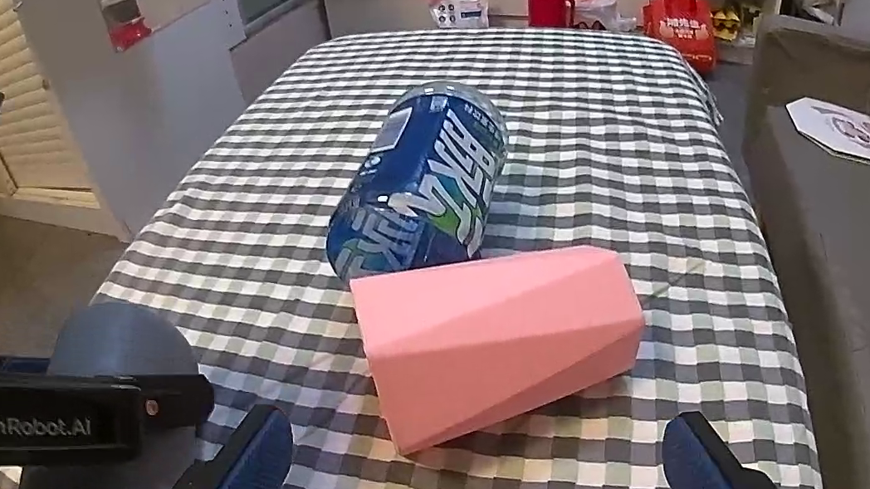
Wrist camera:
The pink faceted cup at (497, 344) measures 0.05 metres across.
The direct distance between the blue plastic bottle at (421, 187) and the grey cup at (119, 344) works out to 0.13 metres.
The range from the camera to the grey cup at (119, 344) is 0.15 metres.
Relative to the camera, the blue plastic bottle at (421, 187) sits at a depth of 0.20 metres.
